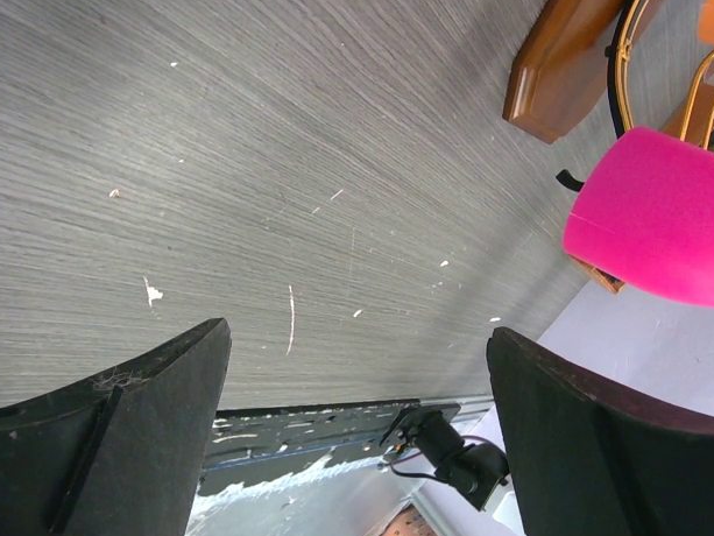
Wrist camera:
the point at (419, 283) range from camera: 0.45 m
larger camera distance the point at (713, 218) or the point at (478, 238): the point at (478, 238)
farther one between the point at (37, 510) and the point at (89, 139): the point at (89, 139)
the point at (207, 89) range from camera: 0.21 m
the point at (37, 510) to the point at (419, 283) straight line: 0.40 m
